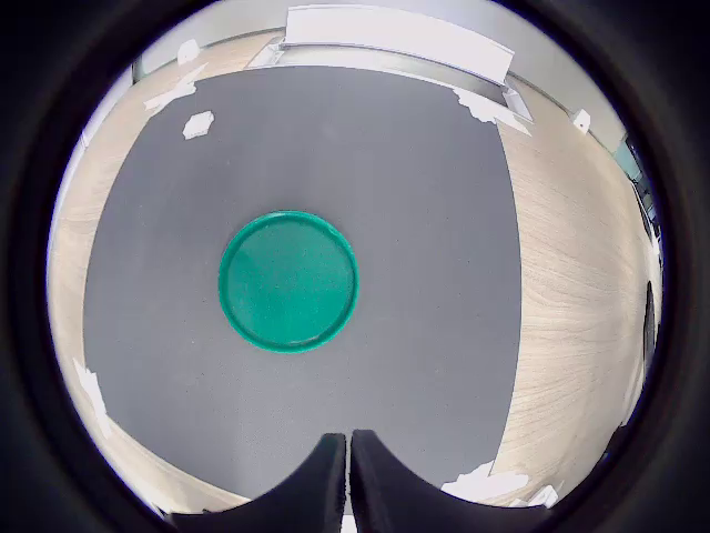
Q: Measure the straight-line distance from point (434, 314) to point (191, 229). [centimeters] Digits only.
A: 17.4
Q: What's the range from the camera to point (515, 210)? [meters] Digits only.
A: 0.218
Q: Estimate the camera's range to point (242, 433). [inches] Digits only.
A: 6.2
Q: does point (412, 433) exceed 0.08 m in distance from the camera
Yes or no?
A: yes
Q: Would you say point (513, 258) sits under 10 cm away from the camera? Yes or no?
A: no
